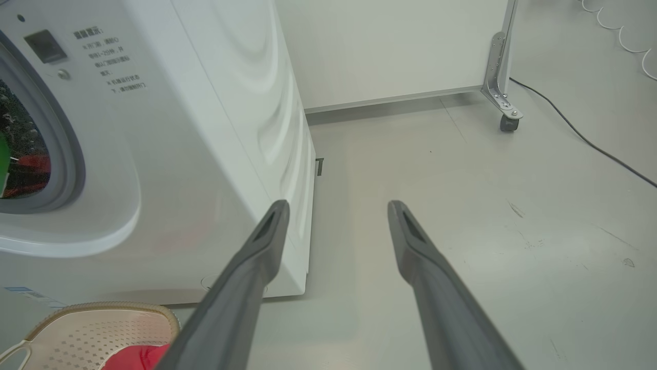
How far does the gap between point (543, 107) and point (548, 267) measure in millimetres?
616

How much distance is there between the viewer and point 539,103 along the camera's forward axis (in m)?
0.81

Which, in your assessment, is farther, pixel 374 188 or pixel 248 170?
pixel 374 188

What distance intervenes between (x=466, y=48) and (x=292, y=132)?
598mm

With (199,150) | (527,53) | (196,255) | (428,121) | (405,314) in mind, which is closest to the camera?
(199,150)

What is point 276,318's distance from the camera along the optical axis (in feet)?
1.60

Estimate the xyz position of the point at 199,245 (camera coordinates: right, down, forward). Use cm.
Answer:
(-17.3, 6.0, 34.6)

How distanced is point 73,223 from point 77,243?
4.4 cm

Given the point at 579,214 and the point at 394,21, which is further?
the point at 394,21

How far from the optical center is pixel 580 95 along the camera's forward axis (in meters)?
0.79

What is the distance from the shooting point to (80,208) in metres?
0.32

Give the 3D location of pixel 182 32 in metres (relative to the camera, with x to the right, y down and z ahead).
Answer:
(-0.118, -0.140, 0.204)

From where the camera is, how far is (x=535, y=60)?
1.02m

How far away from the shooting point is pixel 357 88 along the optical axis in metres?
0.81

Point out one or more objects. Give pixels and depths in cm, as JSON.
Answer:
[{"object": "washing machine", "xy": [205, 153], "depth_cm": 23.5}, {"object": "caster", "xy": [505, 121], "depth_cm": 71.4}]

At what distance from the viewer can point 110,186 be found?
0.954 ft

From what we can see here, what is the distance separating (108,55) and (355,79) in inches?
28.59

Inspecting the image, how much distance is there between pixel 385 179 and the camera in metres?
0.70
